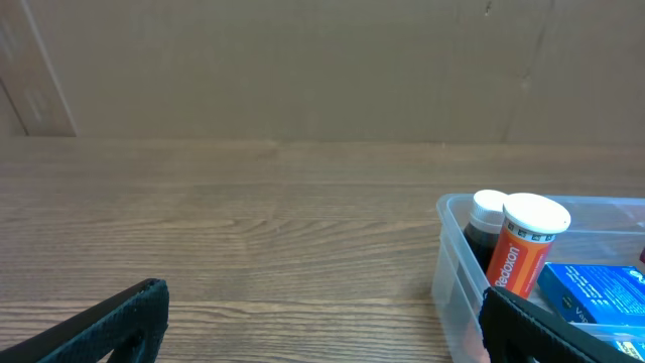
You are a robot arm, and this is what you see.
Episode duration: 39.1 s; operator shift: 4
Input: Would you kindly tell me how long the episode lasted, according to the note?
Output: The episode lasted 39.1 s.
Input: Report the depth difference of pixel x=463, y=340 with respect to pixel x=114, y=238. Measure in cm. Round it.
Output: -12 centimetres
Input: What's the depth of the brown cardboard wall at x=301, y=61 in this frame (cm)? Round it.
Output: 55 centimetres
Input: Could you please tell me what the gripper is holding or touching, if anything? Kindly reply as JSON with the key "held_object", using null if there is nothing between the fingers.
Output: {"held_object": null}
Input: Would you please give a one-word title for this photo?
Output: Tabletop
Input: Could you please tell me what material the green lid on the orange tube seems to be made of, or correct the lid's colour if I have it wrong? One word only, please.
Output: White
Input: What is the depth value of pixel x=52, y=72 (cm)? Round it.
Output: 56 centimetres
